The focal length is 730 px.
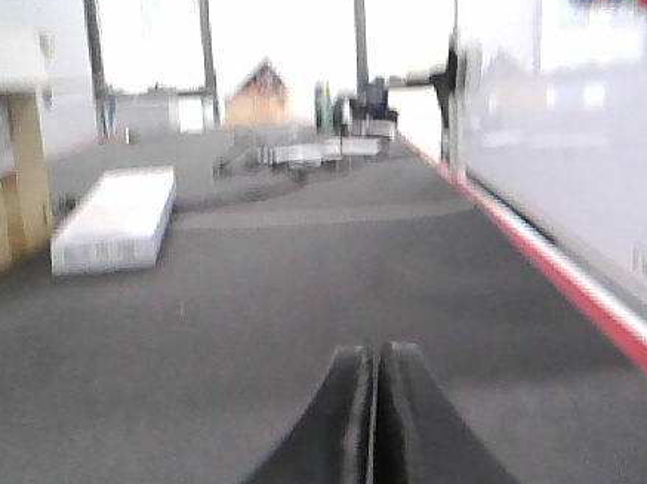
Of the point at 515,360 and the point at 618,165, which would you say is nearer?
the point at 515,360

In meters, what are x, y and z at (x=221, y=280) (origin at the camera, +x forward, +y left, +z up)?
(0.999, 0.136, -0.051)

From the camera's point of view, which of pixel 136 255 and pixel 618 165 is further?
pixel 136 255

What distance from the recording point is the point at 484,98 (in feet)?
5.016

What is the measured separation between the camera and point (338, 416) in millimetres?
99

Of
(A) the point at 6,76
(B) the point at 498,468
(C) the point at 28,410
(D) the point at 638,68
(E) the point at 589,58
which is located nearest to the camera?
(B) the point at 498,468

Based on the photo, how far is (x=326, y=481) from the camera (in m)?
0.083

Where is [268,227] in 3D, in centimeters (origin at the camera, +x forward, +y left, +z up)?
(129.4, 9.5, 2.6)

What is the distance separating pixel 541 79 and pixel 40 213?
32.08 inches

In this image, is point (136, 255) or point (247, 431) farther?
point (136, 255)

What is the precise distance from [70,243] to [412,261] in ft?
1.590

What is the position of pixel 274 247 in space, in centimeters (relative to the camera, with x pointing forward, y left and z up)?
(115.0, 7.5, -0.9)

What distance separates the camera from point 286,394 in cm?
64.5

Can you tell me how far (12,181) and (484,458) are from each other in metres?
1.144

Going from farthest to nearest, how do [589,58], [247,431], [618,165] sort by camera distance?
[589,58] → [618,165] → [247,431]

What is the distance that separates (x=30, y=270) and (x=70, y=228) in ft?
0.283

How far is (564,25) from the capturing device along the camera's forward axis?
0.976 meters

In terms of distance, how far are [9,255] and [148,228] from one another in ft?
0.648

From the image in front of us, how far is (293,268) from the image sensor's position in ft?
3.384

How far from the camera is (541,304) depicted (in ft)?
2.686

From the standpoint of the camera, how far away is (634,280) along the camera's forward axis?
762 mm

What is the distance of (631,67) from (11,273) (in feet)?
2.870

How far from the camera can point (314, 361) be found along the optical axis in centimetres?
71.0
